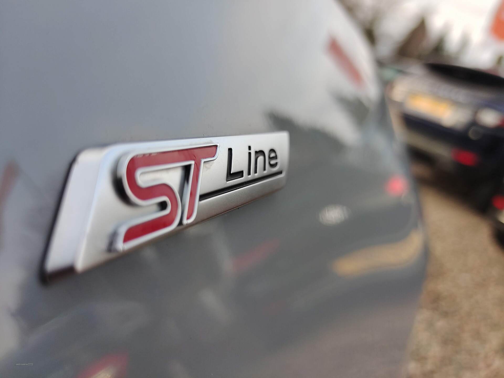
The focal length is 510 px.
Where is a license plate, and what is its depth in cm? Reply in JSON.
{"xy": [430, 106], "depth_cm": 450.0}
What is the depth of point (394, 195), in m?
1.526
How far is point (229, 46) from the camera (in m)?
1.046
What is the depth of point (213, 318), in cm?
97.9
